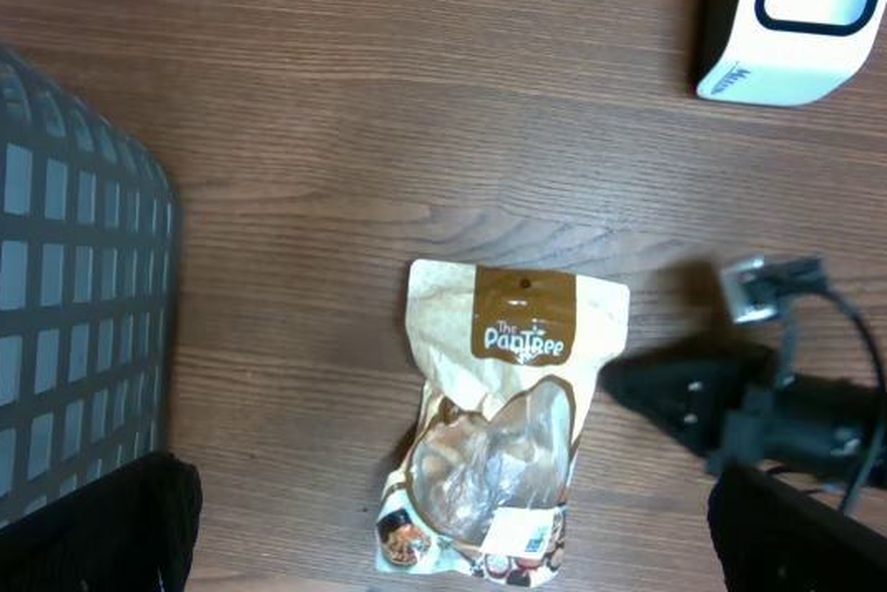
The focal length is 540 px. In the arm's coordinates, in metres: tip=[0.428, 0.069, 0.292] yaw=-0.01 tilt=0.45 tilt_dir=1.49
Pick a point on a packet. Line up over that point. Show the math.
Packet: pixel (517, 331)
Where the gripper would land: (432, 338)
Error right in the picture: about 0.058 m
Error up in the picture: about 0.006 m
Picture right, in the arm's axes = (cos(yaw), sin(yaw)) = (cos(-0.01), sin(-0.01)) = (1.000, -0.010)
Picture up, in the arm's axes = (-sin(yaw), cos(yaw)) = (0.010, 1.000)
Move = error right * picture right + error up * picture up = 0.058 * (1.000, -0.010) + 0.006 * (0.010, 1.000) = (0.058, 0.005) m
New position = tip + move = (0.428, 0.069) + (0.058, 0.005) = (0.486, 0.074) m
Distance to move = sqrt(0.058^2 + 0.005^2) = 0.058 m
Lined up before moving (within 0.02 m)? 0.058 >= 0.02, so no
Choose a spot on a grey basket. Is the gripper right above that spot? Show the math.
Grey basket: pixel (49, 212)
Where the gripper would land: (432, 338)
Error right in the picture: about -0.163 m
Error up in the picture: about 0.065 m
Picture right, in the arm's axes = (cos(yaw), sin(yaw)) = (cos(-0.01), sin(-0.01)) = (1.000, -0.010)
Picture up, in the arm's axes = (-sin(yaw), cos(yaw)) = (0.010, 1.000)
Move = error right * picture right + error up * picture up = -0.163 * (1.000, -0.010) + 0.065 * (0.010, 1.000) = (-0.162, 0.067) m
New position = tip + move = (0.428, 0.069) + (-0.162, 0.067) = (0.266, 0.136) m
Distance to move = sqrt((-0.162)^2 + 0.067^2) = 0.175 m
Lined up (within 0.02 m)? 0.175 >= 0.02, so no
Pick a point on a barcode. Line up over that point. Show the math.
Barcode: pixel (535, 544)
Where the gripper would land: (432, 338)
Error right in the picture: about 0.073 m
Error up in the picture: about -0.144 m
Picture right, in the arm's axes = (cos(yaw), sin(yaw)) = (cos(-0.01), sin(-0.01)) = (1.000, -0.010)
Picture up, in the arm's axes = (-sin(yaw), cos(yaw)) = (0.010, 1.000)
Move = error right * picture right + error up * picture up = 0.073 * (1.000, -0.010) + (-0.144) * (0.010, 1.000) = (0.072, -0.145) m
New position = tip + move = (0.428, 0.069) + (0.072, -0.145) = (0.500, -0.076) m
Distance to move = sqrt(0.072^2 + (-0.145)^2) = 0.162 m
Lined up before moving (within 0.02 m)? 0.162 >= 0.02, so no
